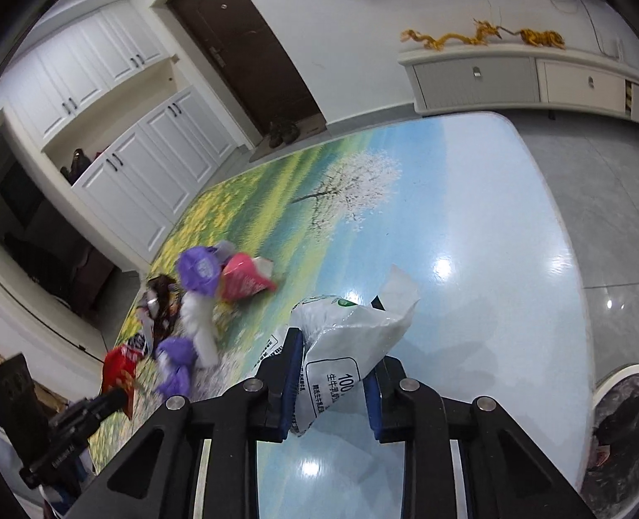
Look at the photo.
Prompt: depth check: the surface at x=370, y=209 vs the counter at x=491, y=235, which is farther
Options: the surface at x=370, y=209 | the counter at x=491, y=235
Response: the surface at x=370, y=209

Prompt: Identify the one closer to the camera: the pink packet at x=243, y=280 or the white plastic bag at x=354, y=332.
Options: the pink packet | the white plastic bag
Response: the white plastic bag

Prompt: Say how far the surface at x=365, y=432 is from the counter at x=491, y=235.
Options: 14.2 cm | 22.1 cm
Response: 14.2 cm

